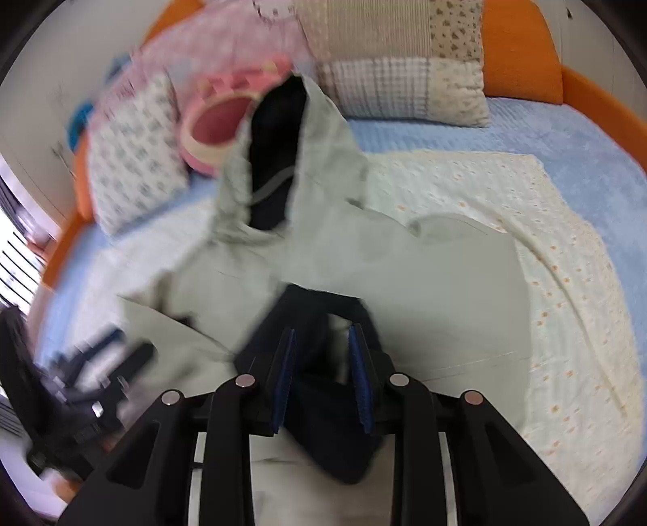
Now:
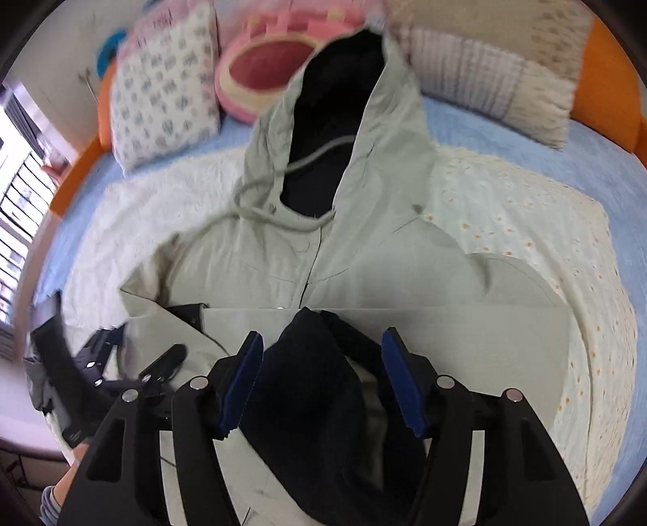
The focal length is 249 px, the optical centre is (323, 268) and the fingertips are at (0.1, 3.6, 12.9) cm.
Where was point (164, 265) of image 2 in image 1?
[161, 288]
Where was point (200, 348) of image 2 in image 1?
[195, 344]
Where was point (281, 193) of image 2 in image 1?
[248, 221]
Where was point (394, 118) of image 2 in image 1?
[324, 141]
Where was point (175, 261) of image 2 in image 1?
[170, 285]
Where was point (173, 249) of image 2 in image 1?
[166, 277]
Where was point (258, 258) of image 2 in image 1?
[237, 270]
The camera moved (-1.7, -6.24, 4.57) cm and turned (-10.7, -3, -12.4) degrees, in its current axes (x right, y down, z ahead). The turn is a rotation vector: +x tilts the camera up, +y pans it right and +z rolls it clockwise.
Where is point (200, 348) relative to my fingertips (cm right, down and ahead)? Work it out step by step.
In image 1: (195, 344)
Lens distortion: significant, but it mostly cancels in the depth
Without the rotation = (195, 344) rotated by (10.7, 3, 12.4) degrees = (207, 269)
Parallax in y = 269 - 348 = -79 px
Pixels from centre = 269 - 268 = 1 px
Depth = (focal length * move down - pixels from centre * move ahead) / parallax = (249 * (-6.24) - 1 * 4.57) / (-79) = (-1553.76 - 4.57) / (-79) = -1558.33 / (-79) = 19.7 cm
Right of the camera ≈ -11.1 cm
Down from the camera ≈ 7.1 cm
From the fingertips = (right, down, depth) - fingertips = (-11.1, 7.1, 19.7) - (0.1, 3.6, 12.9) = (-11.2, 3.5, 6.8) cm
If I closed now, would that point be between the fingertips? no
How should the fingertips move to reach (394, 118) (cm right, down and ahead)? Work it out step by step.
In image 1: (324, 141)
Lens distortion: too large to triangulate
Depth by eye ≈ 25.4 cm
Right of the camera ≈ 8.6 cm
Down from the camera ≈ -18.2 cm
From the fingertips = (right, down, depth) - fingertips = (8.6, -18.2, 25.4) - (0.1, 3.6, 12.9) = (8.5, -21.8, 12.5) cm
If I closed now, would that point be between the fingertips? no
